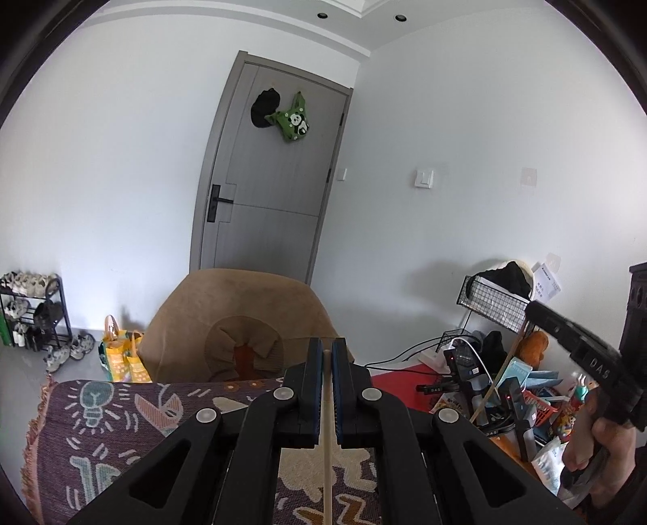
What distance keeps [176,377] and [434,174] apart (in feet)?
3.835

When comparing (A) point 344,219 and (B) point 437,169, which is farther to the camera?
(A) point 344,219

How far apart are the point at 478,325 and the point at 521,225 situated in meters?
0.376

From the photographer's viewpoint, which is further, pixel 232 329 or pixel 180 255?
pixel 180 255

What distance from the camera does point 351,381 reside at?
90 mm

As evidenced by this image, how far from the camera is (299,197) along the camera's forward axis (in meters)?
1.600

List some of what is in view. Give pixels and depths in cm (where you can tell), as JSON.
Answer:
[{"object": "patterned tablecloth", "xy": [101, 424]}, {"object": "thin wooden chopstick", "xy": [326, 444]}, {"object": "wire basket", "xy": [493, 303]}, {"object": "grey door", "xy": [275, 210], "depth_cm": 155.8}, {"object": "shoe rack", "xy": [32, 311]}, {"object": "brown padded chair", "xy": [243, 319], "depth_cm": 61.7}]

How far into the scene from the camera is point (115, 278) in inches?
46.08

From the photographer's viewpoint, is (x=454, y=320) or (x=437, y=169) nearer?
(x=454, y=320)

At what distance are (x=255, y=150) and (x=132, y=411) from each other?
147.5 cm

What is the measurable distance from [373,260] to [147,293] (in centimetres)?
142.0

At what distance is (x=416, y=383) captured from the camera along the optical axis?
58.4cm

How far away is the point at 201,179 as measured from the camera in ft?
4.107

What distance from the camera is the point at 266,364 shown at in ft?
2.052

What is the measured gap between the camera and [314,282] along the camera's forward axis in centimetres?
180.4

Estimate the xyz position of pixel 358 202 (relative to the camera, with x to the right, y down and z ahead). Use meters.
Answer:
(0.195, -0.457, 1.390)

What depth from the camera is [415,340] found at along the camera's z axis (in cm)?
100.1

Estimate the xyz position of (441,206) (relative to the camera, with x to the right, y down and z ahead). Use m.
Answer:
(0.472, -0.301, 0.902)
